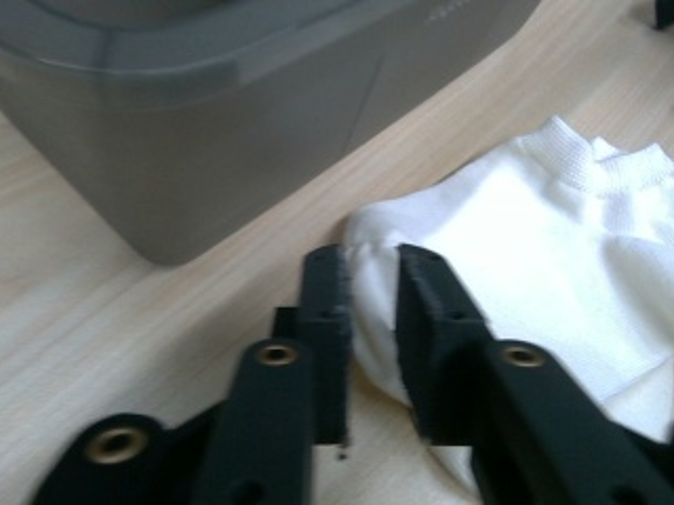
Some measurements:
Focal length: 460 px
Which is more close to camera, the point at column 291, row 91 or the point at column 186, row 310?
The point at column 291, row 91 is closer.

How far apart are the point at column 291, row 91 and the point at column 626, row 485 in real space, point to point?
Around 8.6 cm.

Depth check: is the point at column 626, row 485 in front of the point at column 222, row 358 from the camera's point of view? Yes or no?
yes

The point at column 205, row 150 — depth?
That's 9.0 cm.

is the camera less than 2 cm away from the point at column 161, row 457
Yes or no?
no

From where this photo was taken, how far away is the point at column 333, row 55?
Depth: 9.7 cm.

